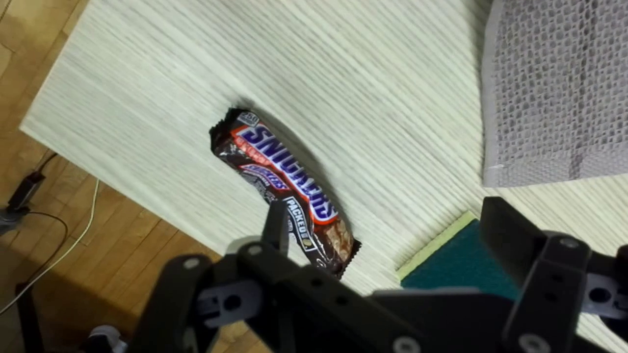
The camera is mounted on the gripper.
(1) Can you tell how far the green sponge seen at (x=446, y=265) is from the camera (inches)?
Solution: 9.6in.
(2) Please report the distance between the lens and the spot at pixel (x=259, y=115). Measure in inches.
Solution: Looks like 8.5in.
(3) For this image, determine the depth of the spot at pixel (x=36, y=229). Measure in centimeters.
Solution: The depth is 105.9cm.
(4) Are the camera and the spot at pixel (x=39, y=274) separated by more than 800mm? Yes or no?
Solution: Yes
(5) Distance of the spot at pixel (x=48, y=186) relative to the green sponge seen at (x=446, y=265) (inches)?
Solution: That's roughly 44.7in.
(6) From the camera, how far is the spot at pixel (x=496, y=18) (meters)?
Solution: It's roughly 0.188m from the lens.
